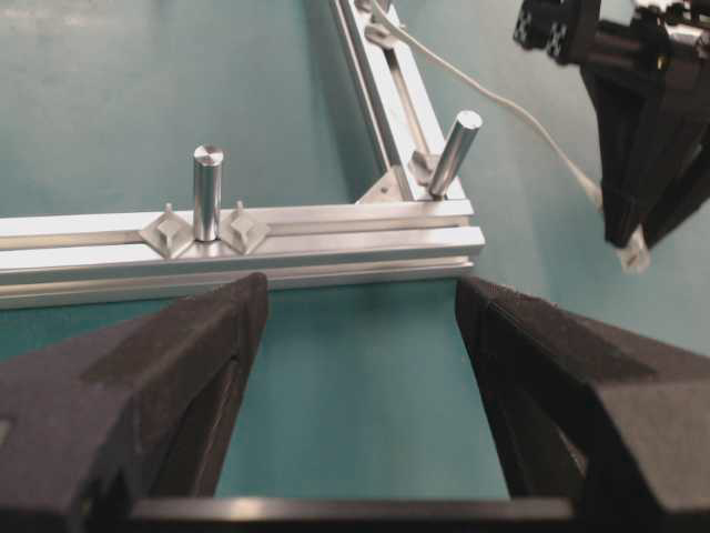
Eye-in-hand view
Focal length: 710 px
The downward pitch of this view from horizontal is 52 degrees.
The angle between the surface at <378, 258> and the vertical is 3 degrees.
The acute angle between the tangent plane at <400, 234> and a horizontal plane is 12 degrees.
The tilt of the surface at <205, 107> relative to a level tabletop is 0 degrees.
